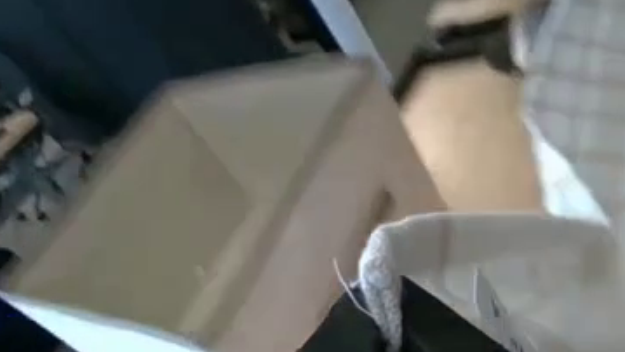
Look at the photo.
| closer: point (x=477, y=81) or point (x=444, y=21) | Point (x=477, y=81) |
| closer to viewer point (x=87, y=148) vs point (x=244, y=197) | Point (x=244, y=197) |
| depth at point (x=439, y=347) | 7 cm |
| range to point (x=359, y=115) | 47 cm |
| measured depth of point (x=183, y=246) | 67 cm |
| point-to-point distance point (x=359, y=115)–point (x=439, y=347) | 41 cm |
| point (x=477, y=81) ↔ point (x=444, y=21) distance | 20 cm |
